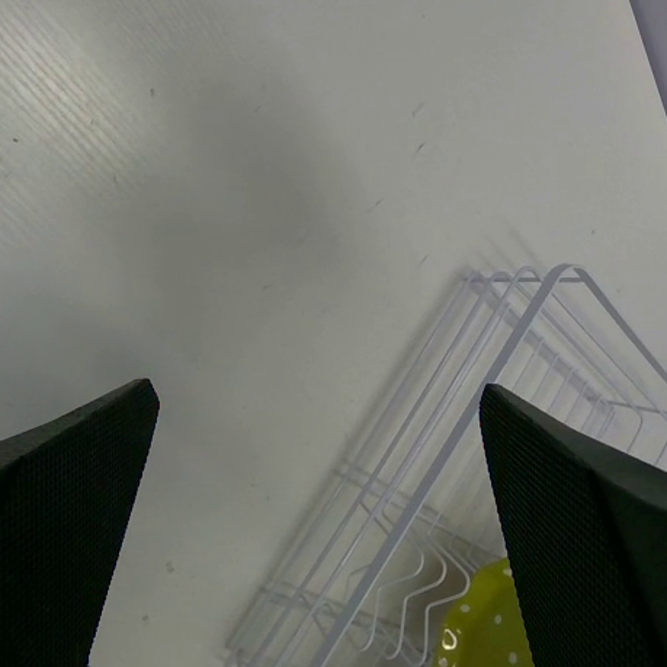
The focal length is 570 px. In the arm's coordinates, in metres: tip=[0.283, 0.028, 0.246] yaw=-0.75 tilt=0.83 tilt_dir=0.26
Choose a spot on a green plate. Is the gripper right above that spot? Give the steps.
Green plate: pixel (483, 634)
Spot straight below the gripper: (139, 282)
Gap right in the picture ≈ 0.220 m
Gap up in the picture ≈ -0.274 m
Picture right, in the arm's axes = (cos(yaw), sin(yaw)) = (cos(-0.75), sin(-0.75)) = (0.732, -0.682)
Picture up, in the arm's axes = (-sin(yaw), cos(yaw)) = (0.682, 0.732)
Move = gap right × picture right + gap up × picture up = 0.220 × (0.732, -0.682) + (-0.274) × (0.682, 0.732) = (-0.026, -0.351) m
Goal = tip + move = (0.283, 0.028) + (-0.026, -0.351) = (0.257, -0.323) m
Distance to move = √((-0.026)² + (-0.351)²) = 0.352 m
Lined up (within 0.02 m)? 0.352 ≥ 0.02, so no
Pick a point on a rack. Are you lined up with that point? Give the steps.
Rack: pixel (358, 550)
Spot straight below the gripper: (139, 282)
Gap right in the picture ≈ 0.166 m
Gap up in the picture ≈ -0.240 m
Picture right, in the arm's axes = (cos(yaw), sin(yaw)) = (cos(-0.75), sin(-0.75)) = (0.732, -0.682)
Picture up, in the arm's axes = (-sin(yaw), cos(yaw)) = (0.682, 0.732)
Move = gap right × picture right + gap up × picture up = 0.166 × (0.732, -0.682) + (-0.240) × (0.682, 0.732) = (-0.042, -0.289) m
Goal = tip + move = (0.283, 0.028) + (-0.042, -0.289) = (0.241, -0.261) m
Distance to move = √((-0.042)² + (-0.289)²) = 0.292 m
Lined up (within 0.02 m)? 0.292 ≥ 0.02, so no
